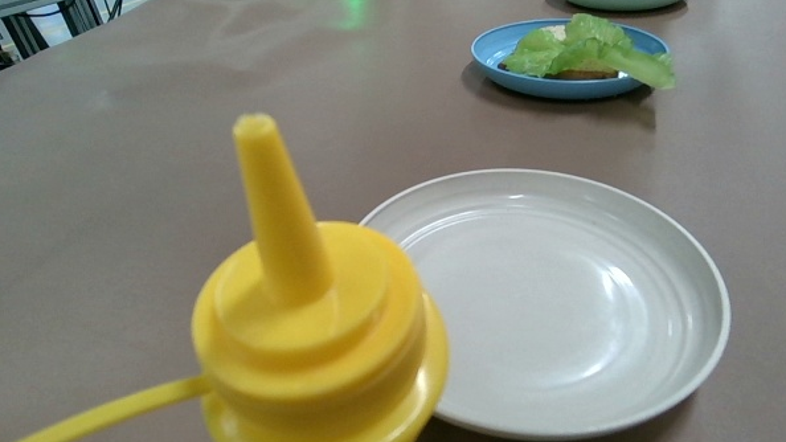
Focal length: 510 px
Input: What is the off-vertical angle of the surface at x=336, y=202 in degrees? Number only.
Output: 90
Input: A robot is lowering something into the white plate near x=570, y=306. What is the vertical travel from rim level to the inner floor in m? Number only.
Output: 0.024
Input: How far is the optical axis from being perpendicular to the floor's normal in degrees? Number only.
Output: 36
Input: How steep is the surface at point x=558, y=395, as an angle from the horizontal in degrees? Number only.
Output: 17
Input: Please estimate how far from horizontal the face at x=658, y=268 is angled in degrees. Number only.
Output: 22
